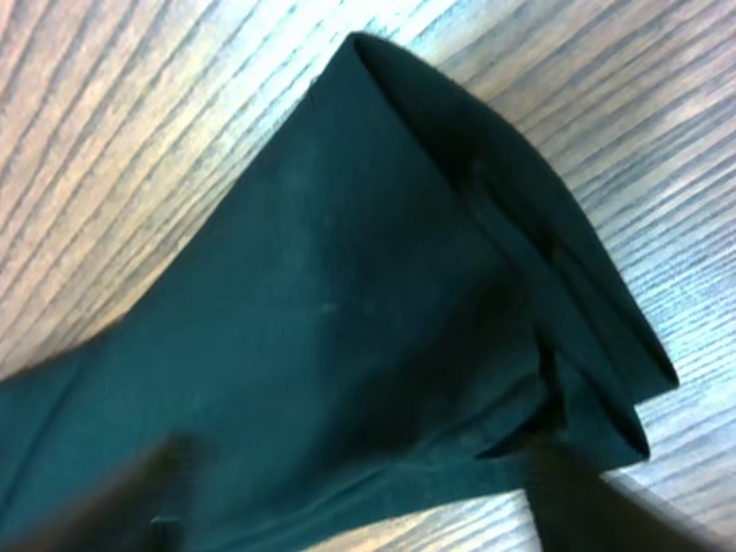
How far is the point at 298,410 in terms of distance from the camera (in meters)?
0.207

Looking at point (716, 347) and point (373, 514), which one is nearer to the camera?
point (716, 347)

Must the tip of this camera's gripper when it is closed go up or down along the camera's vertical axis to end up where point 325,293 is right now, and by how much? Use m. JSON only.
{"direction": "up", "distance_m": 0.028}

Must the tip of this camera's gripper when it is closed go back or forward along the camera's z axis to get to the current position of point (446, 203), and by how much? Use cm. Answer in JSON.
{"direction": "forward", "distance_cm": 6.8}

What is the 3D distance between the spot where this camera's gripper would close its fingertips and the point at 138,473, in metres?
0.039

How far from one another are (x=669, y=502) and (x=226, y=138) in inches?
8.75

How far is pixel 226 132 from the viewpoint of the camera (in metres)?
0.167

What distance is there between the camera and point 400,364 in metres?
0.191

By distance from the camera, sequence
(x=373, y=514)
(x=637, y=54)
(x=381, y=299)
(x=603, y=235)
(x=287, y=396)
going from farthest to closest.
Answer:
(x=373, y=514)
(x=287, y=396)
(x=381, y=299)
(x=603, y=235)
(x=637, y=54)

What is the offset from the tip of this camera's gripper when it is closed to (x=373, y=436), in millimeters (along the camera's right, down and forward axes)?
(4, 31, 108)

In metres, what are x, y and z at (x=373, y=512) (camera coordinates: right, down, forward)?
(0.002, 0.108, 0.226)

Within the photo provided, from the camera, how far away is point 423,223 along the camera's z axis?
167 millimetres

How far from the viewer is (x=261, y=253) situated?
0.180m

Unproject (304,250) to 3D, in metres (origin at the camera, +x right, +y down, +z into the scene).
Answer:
(-0.023, -0.009, 0.177)

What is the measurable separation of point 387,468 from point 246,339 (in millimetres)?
80

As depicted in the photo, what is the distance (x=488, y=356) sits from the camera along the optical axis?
0.590 ft

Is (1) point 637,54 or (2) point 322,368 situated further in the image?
(2) point 322,368

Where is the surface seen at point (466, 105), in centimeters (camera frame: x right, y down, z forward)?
(3.0, -5.2, 15.0)

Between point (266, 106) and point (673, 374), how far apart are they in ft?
0.552

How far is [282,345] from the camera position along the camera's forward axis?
195 mm

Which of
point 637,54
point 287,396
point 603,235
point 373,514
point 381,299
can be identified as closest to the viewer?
point 637,54

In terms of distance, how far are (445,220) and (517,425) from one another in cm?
8.3

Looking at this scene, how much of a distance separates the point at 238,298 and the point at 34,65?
0.107m

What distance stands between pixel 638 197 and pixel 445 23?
7.9 cm

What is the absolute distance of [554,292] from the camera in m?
0.167

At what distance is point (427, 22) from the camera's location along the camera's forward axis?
143 mm
